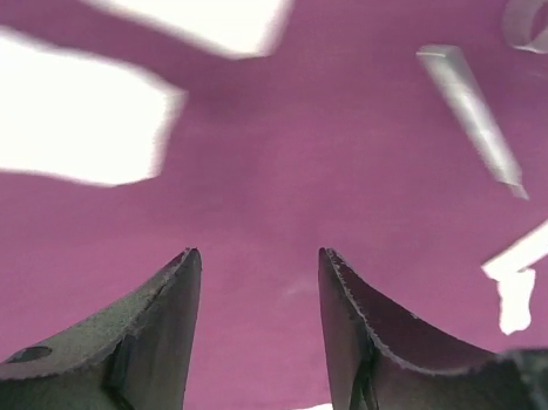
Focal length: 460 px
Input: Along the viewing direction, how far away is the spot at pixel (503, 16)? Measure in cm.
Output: approx. 17.9 cm
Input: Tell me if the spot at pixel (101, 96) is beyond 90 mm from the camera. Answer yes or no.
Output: yes
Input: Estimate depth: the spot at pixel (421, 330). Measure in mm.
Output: approx. 82 mm
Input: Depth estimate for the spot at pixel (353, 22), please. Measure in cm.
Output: approx. 16.5 cm
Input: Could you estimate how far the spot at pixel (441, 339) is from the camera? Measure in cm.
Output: approx. 7.8 cm
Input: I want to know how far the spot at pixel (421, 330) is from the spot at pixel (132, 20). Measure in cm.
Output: approx. 12.7 cm
